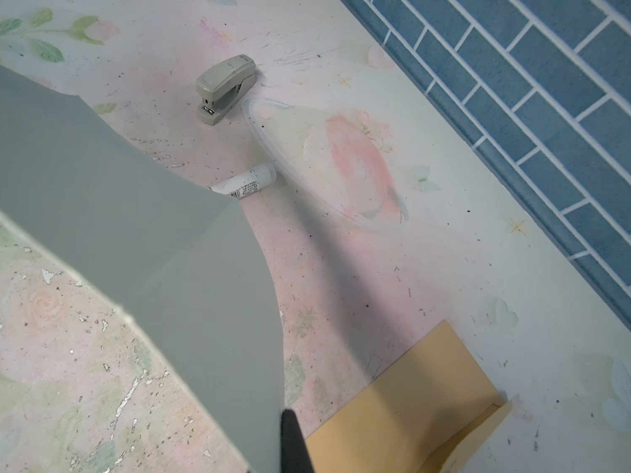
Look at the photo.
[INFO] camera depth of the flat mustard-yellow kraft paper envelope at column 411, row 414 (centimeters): 30.0
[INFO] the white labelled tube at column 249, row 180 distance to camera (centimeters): 33.5
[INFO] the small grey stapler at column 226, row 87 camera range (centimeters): 36.3
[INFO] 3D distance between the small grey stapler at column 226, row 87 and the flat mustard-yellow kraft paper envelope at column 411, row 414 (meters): 0.419
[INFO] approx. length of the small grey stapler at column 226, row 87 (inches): 3.9
